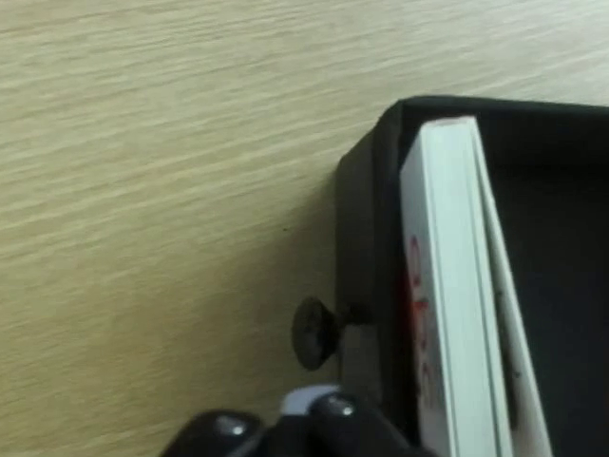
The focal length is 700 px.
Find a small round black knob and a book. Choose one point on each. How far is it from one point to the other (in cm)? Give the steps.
Small round black knob: at (314, 325), depth: about 21.9 cm
Book: at (483, 428), depth: about 15.8 cm
Offset in the image plane: about 4.8 cm
Depth offset = 21.9 - 15.8 = 6.1 cm
Total distance = sqrt(offset in the image plane^2 + depth offset^2) = sqrt(4.8^2 + 6.1^2) = 7.8 cm
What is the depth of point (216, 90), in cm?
25.6
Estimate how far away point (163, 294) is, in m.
0.245
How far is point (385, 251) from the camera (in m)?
0.199
